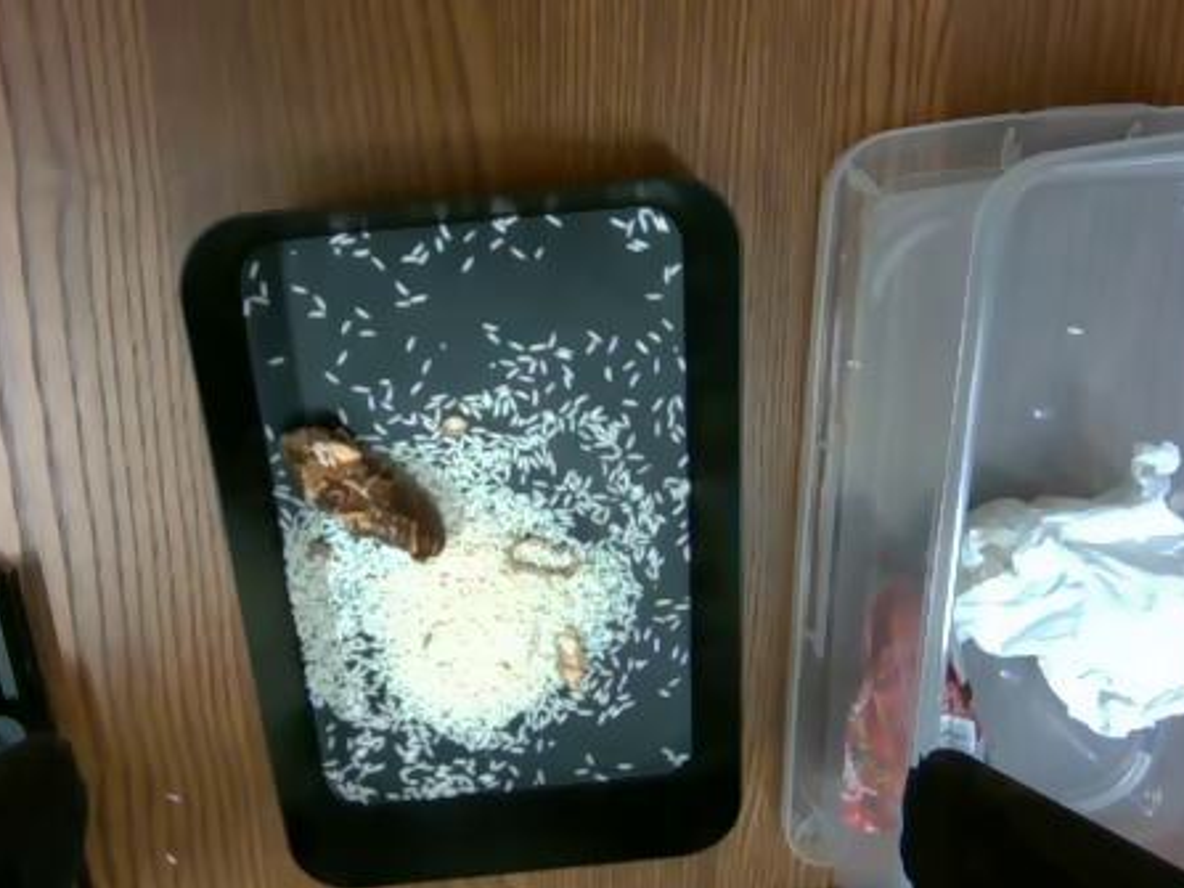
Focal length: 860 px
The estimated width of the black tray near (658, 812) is 21 centimetres.
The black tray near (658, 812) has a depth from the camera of 39 centimetres.
